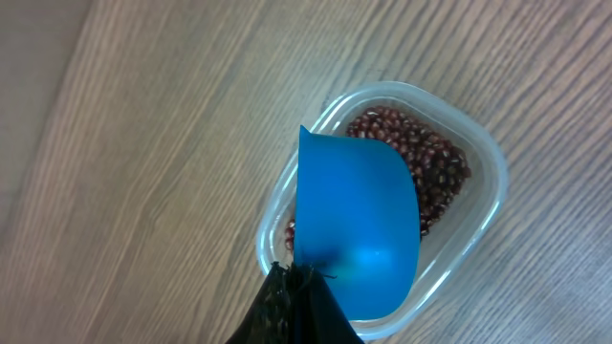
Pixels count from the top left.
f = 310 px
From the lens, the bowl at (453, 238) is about 19.1 centimetres away.
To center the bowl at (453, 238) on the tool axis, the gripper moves 9.2 centimetres right and 4.6 centimetres down.
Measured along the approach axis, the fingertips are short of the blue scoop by 1.2 centimetres.
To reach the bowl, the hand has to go right.
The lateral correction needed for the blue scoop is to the right.
